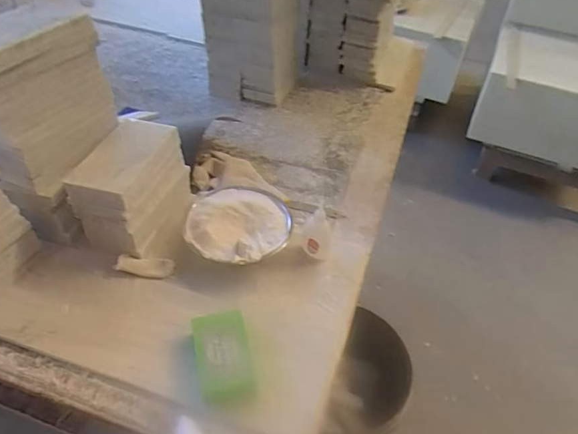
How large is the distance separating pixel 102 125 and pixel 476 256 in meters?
1.526

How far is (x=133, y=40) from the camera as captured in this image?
104.3 cm

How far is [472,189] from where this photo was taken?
184.6cm

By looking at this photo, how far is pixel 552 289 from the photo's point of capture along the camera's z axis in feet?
5.215

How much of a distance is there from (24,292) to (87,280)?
0.233ft

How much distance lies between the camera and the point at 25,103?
1.568 feet

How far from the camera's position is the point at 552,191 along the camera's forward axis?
5.765 feet

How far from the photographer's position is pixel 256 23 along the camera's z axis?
0.795 m

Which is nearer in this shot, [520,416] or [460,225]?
[520,416]

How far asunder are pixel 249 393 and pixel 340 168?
44.0cm

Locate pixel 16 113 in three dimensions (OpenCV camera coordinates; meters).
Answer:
(-0.288, -0.110, 0.475)

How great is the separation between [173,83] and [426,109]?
156.8 centimetres

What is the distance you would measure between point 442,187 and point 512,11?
1065mm

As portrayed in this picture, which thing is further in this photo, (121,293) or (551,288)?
(551,288)

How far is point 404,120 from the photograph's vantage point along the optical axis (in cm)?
86.5

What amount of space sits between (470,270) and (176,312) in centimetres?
140.4

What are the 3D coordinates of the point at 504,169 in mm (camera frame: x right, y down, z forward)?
(894, -195, 1797)

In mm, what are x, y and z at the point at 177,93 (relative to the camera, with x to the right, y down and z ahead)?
(-225, -249, 896)

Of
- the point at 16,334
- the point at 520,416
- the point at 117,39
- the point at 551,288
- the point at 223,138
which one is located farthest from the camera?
the point at 551,288

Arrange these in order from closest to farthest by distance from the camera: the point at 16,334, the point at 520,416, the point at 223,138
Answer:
the point at 16,334
the point at 223,138
the point at 520,416

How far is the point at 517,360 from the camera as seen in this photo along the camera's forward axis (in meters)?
1.388

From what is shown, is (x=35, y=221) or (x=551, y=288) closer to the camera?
(x=35, y=221)

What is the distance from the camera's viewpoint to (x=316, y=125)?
86.8 centimetres
